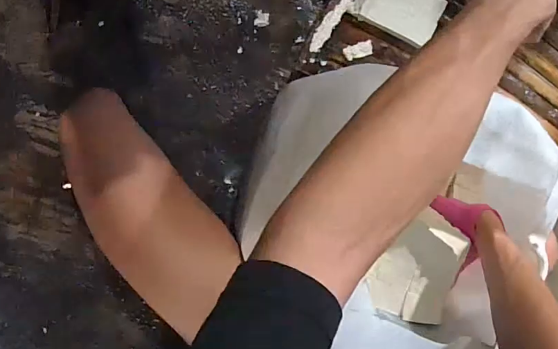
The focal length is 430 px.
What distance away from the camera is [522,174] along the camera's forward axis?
330mm

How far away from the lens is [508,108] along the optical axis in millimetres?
338

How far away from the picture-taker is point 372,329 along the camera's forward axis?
31.1 cm

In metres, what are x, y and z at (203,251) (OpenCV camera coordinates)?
(-0.084, 0.080, 0.458)

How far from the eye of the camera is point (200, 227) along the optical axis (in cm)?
46.9

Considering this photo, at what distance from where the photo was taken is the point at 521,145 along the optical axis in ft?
1.093

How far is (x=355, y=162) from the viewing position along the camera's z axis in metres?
0.233

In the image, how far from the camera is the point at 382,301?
523 millimetres

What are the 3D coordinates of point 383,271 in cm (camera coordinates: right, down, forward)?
(13.2, 12.3, 52.0)

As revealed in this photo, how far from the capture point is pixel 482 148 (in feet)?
1.081

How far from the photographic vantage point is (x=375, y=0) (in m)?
0.609
